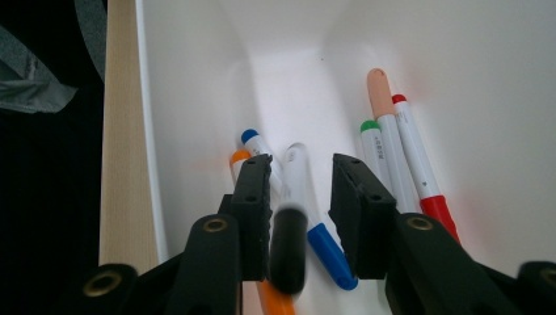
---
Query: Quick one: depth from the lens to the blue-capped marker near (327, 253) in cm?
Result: approx. 18.7cm
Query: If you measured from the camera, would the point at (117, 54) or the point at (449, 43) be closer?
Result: the point at (449, 43)
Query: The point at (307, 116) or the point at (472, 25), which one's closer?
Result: the point at (472, 25)
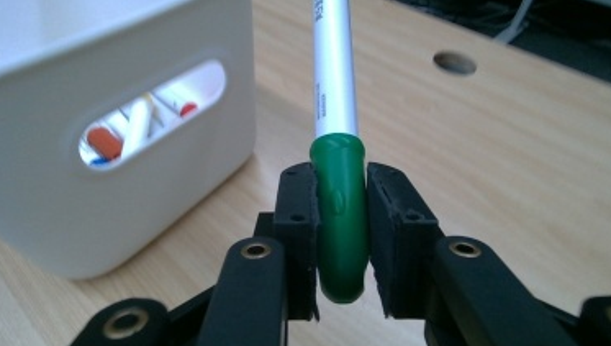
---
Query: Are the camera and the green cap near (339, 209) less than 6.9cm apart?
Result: no
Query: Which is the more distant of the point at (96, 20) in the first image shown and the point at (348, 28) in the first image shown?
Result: the point at (96, 20) in the first image shown
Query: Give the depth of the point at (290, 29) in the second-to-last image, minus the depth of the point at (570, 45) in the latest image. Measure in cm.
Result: -147.9cm
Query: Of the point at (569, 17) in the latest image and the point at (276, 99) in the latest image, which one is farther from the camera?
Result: the point at (569, 17) in the latest image
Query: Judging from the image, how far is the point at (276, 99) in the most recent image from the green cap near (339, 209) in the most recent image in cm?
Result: approx. 26.6cm
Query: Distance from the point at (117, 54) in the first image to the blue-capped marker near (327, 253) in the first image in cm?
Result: approx. 25.1cm
